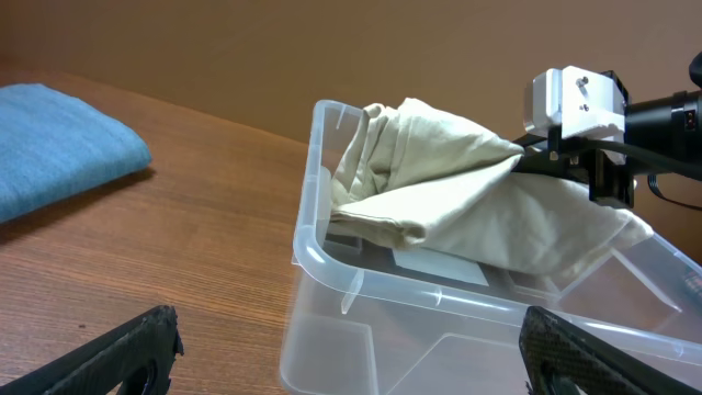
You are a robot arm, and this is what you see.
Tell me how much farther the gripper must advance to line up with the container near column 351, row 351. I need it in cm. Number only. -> 8.0
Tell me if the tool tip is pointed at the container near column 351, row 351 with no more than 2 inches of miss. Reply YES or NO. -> NO
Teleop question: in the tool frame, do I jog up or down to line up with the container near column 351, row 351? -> down
